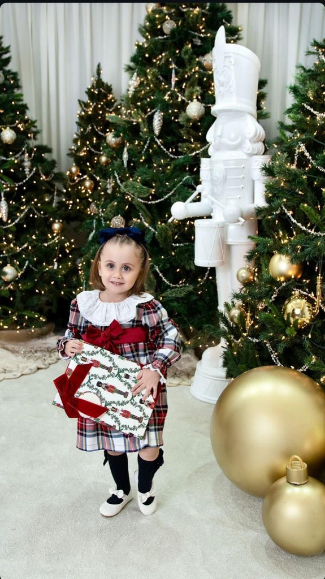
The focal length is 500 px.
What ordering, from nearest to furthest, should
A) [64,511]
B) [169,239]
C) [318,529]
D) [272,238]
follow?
[318,529], [64,511], [272,238], [169,239]

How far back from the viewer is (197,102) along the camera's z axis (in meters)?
3.00

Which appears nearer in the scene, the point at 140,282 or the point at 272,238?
the point at 140,282

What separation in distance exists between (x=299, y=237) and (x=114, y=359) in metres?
0.90

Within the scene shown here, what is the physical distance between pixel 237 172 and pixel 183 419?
135 cm

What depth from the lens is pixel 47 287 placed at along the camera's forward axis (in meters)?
3.63

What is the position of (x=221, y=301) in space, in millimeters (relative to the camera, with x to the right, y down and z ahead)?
(338, 66, 2869)

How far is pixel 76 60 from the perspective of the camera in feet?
13.5

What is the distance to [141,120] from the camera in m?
3.12

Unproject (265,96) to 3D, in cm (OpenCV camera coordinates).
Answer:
(66, -123, 322)

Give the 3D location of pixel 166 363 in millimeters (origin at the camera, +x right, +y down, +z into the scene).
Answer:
(14, 259, 1757)

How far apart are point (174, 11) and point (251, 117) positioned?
988 mm

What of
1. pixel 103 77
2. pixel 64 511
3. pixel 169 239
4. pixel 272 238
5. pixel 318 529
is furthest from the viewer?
pixel 103 77

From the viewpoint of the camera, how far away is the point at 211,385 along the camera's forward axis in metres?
2.89

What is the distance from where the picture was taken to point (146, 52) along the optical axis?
320cm

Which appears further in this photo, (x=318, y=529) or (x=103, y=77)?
(x=103, y=77)

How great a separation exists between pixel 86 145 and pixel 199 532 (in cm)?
289

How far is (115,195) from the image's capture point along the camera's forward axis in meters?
3.37

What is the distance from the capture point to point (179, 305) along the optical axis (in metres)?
3.12

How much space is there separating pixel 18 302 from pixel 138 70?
5.74 ft

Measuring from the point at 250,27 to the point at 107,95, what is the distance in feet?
3.74

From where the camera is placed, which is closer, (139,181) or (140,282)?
(140,282)

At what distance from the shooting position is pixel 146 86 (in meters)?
3.14
